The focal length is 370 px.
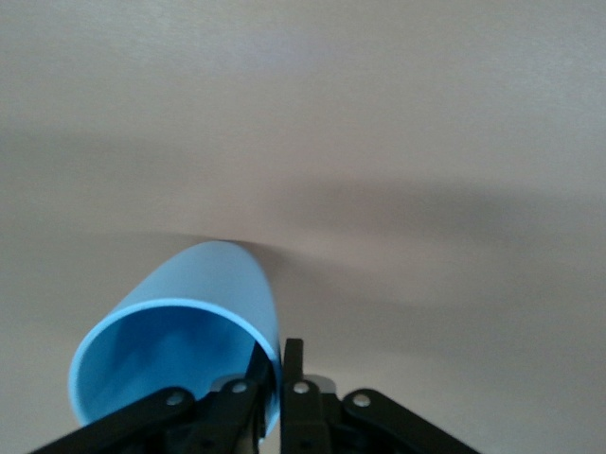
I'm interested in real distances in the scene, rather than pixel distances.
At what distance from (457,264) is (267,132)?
0.14m

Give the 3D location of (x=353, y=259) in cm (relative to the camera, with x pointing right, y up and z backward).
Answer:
(3.0, -2.0, -23.0)

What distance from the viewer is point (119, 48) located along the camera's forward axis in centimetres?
19.6

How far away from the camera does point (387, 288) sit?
0.773 feet

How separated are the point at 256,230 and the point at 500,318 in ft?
0.56

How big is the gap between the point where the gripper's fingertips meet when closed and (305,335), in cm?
8.7

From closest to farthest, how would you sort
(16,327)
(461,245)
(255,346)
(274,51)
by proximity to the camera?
1. (255,346)
2. (274,51)
3. (461,245)
4. (16,327)

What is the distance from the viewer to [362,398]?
0.359 feet

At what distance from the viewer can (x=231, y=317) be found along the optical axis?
5.12 inches

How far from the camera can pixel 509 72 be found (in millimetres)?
192

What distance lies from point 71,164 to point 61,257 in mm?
64

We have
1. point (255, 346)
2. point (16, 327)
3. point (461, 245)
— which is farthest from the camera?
point (16, 327)

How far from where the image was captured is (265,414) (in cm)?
13.5

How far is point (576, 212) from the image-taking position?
0.21 meters

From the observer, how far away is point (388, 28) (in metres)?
0.19

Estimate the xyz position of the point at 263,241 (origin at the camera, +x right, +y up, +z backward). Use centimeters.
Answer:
(-2.6, -0.8, -22.8)

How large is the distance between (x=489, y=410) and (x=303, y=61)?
0.27 metres

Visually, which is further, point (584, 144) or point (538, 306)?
point (538, 306)

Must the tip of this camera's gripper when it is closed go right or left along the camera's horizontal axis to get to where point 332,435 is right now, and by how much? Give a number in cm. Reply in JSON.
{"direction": "right", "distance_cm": 1.9}

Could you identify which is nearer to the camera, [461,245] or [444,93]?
[444,93]

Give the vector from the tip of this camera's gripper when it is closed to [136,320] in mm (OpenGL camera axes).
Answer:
(-71, 15, -13)

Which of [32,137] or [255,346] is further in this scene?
[32,137]

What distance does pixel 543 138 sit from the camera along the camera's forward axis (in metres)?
0.20

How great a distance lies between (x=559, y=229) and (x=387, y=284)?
4.22 inches

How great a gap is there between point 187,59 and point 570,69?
203 mm

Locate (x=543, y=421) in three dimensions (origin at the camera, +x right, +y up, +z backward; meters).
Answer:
(0.173, -0.141, -0.265)

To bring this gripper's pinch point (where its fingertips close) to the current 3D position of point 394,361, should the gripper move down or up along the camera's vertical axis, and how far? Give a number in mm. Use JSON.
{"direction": "down", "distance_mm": 33}
